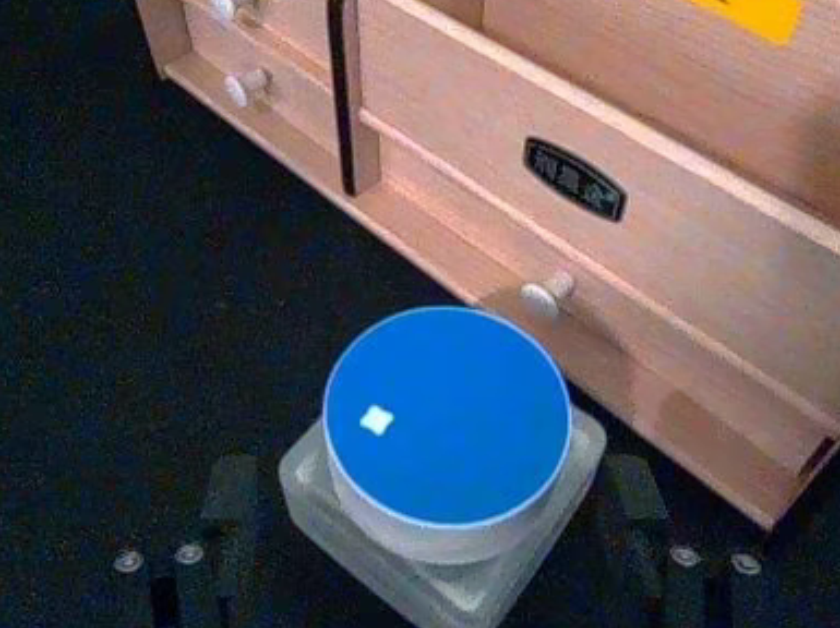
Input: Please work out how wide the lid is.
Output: 2.1in
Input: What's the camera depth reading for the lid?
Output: 7.3in
